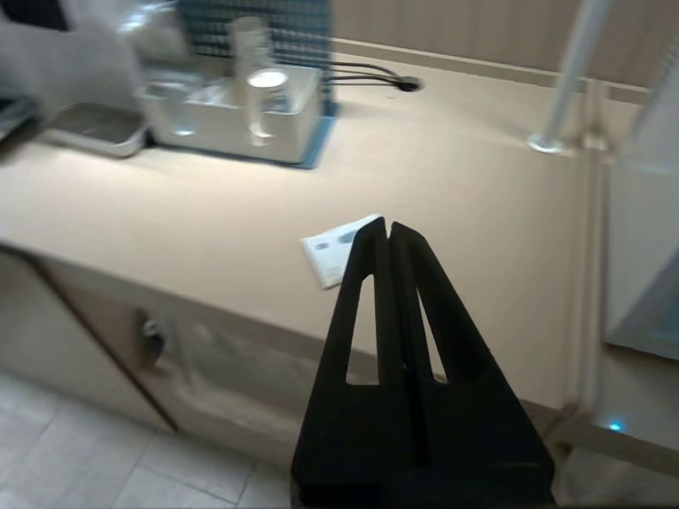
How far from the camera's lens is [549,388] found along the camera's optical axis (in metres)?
0.589

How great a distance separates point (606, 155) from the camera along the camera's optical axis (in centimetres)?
82.6

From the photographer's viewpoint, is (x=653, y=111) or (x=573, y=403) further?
(x=653, y=111)

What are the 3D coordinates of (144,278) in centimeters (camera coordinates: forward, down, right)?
(71.9, 3.4, -28.7)

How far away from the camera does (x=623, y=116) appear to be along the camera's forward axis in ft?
2.973

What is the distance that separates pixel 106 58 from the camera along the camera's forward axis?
860mm

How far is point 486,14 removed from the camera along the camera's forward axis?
963 mm

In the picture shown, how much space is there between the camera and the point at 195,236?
0.765 meters

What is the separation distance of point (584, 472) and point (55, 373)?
1386mm

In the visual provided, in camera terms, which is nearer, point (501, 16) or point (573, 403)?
point (573, 403)

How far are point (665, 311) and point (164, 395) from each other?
1.093 metres

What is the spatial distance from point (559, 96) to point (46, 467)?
166.5 cm

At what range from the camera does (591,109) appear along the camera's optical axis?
901 millimetres

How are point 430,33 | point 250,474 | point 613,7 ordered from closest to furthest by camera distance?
point 613,7, point 430,33, point 250,474

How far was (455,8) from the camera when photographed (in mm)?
972

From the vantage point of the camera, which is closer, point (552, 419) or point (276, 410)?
point (552, 419)

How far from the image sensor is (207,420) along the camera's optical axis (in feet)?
4.056

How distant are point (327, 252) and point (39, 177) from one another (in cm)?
55.5

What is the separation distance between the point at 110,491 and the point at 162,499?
0.539ft

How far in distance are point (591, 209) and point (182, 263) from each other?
0.624 meters

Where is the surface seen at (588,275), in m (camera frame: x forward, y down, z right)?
(0.659, 0.028, 0.338)

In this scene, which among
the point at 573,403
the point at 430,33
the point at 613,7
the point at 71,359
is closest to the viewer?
the point at 573,403

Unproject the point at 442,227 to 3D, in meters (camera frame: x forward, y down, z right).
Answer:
(0.762, -0.043, 0.159)
